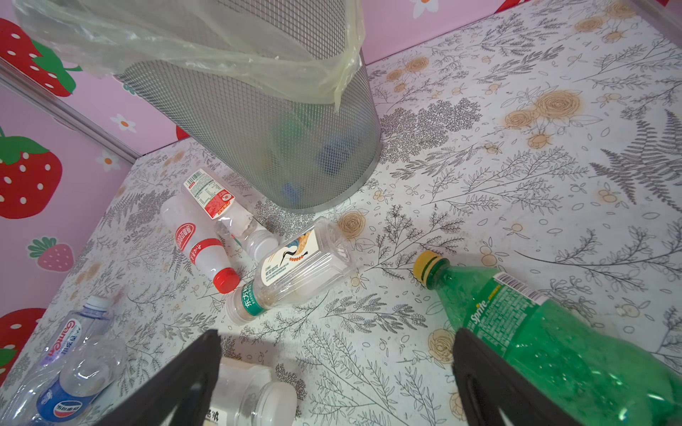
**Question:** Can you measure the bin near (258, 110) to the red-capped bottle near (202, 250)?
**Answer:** About 0.236 metres

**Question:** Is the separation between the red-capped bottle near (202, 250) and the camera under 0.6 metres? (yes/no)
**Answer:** Yes

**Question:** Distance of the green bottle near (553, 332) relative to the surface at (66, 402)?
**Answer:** About 0.544 metres

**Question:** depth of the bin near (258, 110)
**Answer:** About 0.206 metres

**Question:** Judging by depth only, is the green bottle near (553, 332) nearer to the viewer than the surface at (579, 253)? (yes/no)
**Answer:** Yes

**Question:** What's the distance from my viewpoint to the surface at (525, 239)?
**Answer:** About 0.231 metres

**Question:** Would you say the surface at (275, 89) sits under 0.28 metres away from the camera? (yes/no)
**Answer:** Yes

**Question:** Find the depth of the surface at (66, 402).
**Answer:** About 0.314 metres

